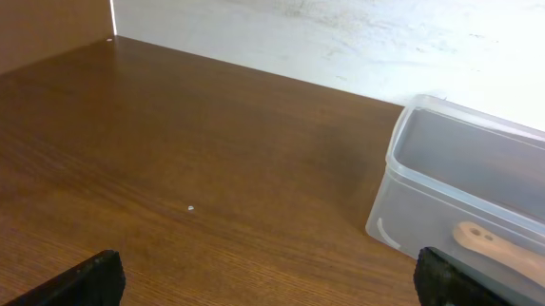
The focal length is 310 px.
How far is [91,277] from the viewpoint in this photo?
0.257ft

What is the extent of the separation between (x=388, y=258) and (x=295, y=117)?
0.898ft

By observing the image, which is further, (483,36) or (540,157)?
(483,36)

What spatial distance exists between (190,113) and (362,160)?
0.267 meters

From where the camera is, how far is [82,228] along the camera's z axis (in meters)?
0.290

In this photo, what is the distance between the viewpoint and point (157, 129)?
17.07 inches

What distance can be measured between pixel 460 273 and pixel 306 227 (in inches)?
9.94

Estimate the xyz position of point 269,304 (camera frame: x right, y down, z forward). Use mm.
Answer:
(-2, 125, 251)

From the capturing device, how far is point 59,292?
67mm

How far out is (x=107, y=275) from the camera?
0.281 feet

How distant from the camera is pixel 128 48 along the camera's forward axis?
667mm

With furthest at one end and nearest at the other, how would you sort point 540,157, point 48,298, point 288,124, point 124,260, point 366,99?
point 366,99 > point 288,124 > point 540,157 > point 124,260 > point 48,298

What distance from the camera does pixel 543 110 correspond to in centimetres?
53.1

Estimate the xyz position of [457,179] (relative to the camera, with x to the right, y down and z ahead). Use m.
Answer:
(0.249, 0.035, 0.411)

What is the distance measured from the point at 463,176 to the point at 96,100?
545 mm

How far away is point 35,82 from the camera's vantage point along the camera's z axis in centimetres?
50.8

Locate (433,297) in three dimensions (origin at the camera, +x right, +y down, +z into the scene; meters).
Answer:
(0.045, 0.041, 0.086)

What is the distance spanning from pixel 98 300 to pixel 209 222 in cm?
23.3

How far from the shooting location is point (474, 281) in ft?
0.230

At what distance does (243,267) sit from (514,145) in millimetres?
348

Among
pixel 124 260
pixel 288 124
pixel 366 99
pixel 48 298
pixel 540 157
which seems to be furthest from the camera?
pixel 366 99

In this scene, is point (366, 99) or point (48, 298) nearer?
point (48, 298)

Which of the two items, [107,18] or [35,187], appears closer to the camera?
[35,187]
